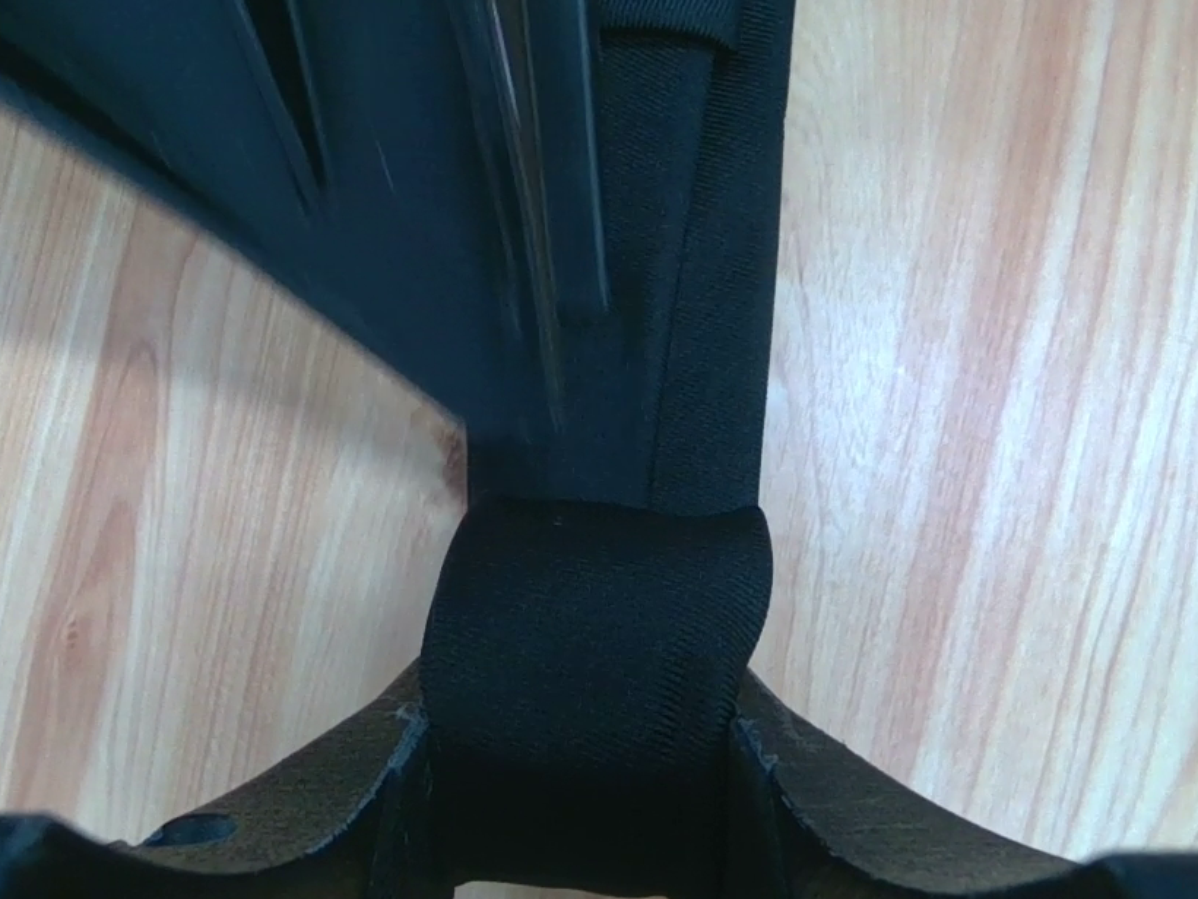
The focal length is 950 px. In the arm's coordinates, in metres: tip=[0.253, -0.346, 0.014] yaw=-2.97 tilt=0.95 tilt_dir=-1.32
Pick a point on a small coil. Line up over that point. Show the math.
Small coil: at (598, 624)
Going straight down, the gripper lands at: (582, 656)
Offset right in the image ≈ 0.006 m
Offset up in the image ≈ 0.005 m
Image right, in the arm's axes = (cos(yaw), sin(yaw)) = (cos(-2.97), sin(-2.97)) = (-0.985, -0.171)
Image up, in the arm's axes = (-sin(yaw), cos(yaw)) = (0.171, -0.985)
Move = offset right × image right + offset up × image up = 0.006 × (-0.985, -0.171) + 0.005 × (0.171, -0.985) = (-0.005, -0.006) m
Target = tip + move = (0.253, -0.346) + (-0.005, -0.006) = (0.248, -0.352) m
Length of the move = √((-0.005)² + (-0.006)²) = 0.008 m
Lined up to begin with (within 0.02 m)? 0.008 < 0.02, so yes
